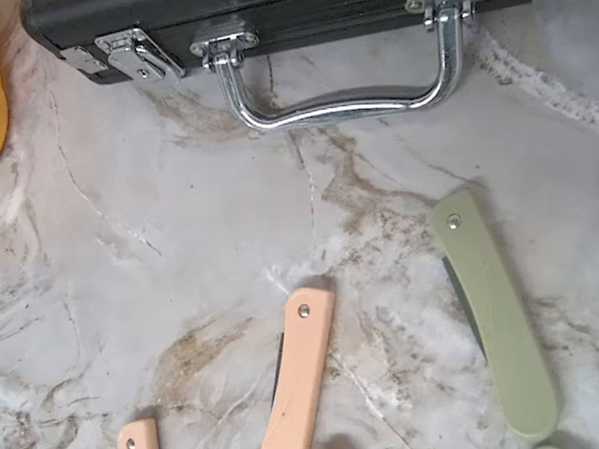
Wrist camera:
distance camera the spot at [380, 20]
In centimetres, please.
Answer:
26.4
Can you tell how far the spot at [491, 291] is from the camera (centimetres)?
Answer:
22.5
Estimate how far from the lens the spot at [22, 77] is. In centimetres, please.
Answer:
37.0
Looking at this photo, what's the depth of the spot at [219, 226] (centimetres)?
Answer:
29.0
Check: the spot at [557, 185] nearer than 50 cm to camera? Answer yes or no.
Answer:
Yes
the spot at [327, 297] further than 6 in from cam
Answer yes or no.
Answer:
Yes
